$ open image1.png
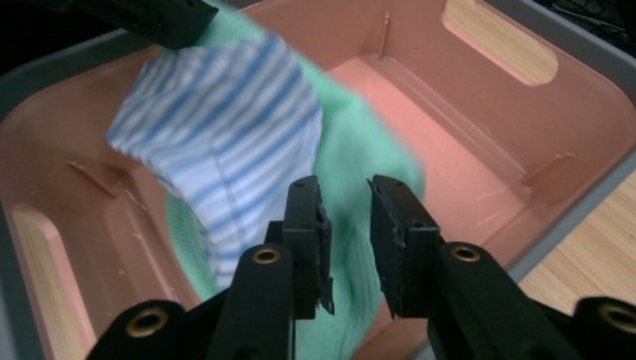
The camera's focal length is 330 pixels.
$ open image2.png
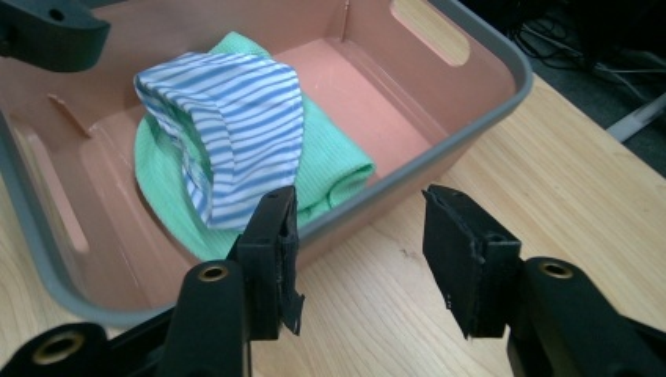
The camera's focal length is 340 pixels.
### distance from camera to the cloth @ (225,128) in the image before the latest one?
12.7 centimetres

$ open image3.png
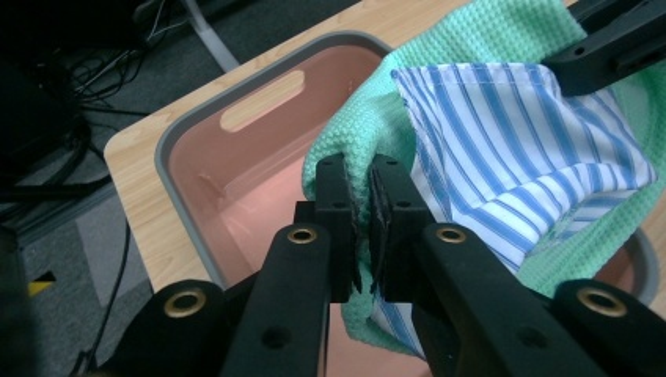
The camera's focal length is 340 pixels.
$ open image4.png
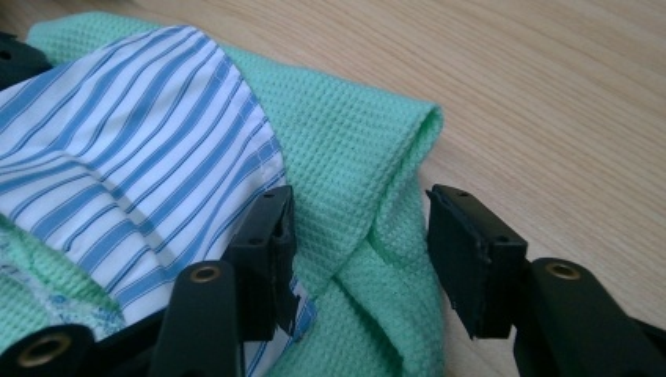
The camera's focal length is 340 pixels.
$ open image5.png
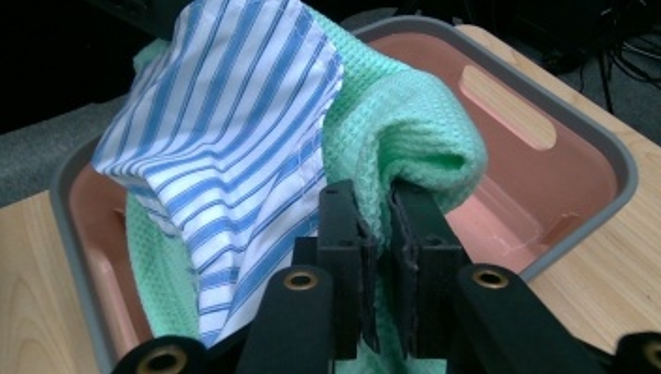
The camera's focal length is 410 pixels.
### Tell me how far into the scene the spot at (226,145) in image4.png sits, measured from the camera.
10.6 centimetres

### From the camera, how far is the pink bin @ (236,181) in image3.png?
32.0 centimetres

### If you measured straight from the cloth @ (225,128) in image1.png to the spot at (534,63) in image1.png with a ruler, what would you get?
19.6 centimetres

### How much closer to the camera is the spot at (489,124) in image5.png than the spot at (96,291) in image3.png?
72.9 centimetres

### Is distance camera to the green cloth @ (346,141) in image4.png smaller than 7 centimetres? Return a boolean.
False

